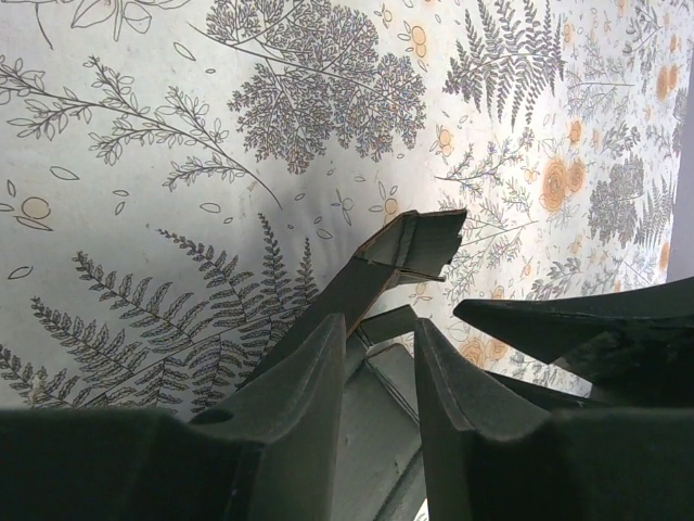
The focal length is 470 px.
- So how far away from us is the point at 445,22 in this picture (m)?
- ~0.269 metres
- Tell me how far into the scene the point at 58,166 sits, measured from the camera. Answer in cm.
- ~16.1 centimetres
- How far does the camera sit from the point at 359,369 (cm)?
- ~25.8 centimetres
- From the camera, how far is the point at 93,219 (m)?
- ~0.170 metres
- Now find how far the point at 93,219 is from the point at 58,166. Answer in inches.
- ~0.8 inches
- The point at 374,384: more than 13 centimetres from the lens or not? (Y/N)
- Y
